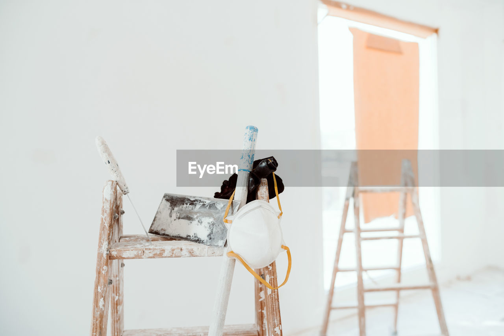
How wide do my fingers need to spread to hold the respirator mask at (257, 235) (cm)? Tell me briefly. I'd put it at 10.1cm.
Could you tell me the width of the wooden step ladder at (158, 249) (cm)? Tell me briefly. 39.8cm or so.
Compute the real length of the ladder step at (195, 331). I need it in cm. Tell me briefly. About 32.5cm.
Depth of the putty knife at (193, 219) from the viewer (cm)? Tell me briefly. About 74.7cm from the camera.
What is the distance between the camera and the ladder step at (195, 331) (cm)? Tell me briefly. Approximately 83.7cm.
